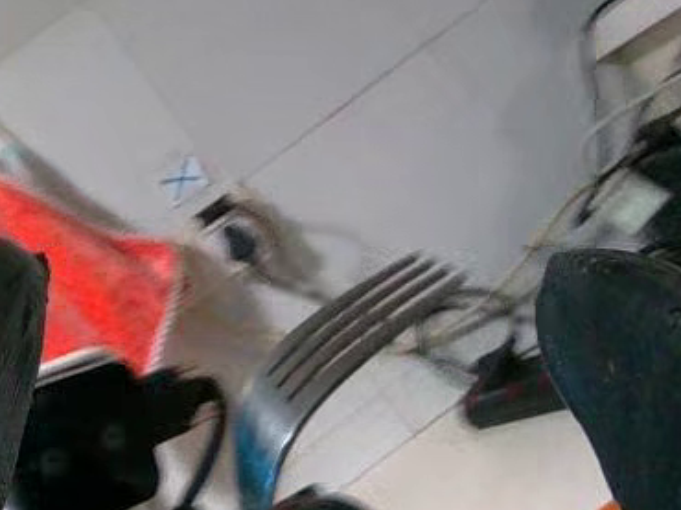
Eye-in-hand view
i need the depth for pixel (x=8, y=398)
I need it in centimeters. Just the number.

8.2

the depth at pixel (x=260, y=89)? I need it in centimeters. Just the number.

83.6

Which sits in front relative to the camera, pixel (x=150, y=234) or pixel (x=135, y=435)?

pixel (x=135, y=435)

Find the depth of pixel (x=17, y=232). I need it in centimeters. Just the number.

74.5

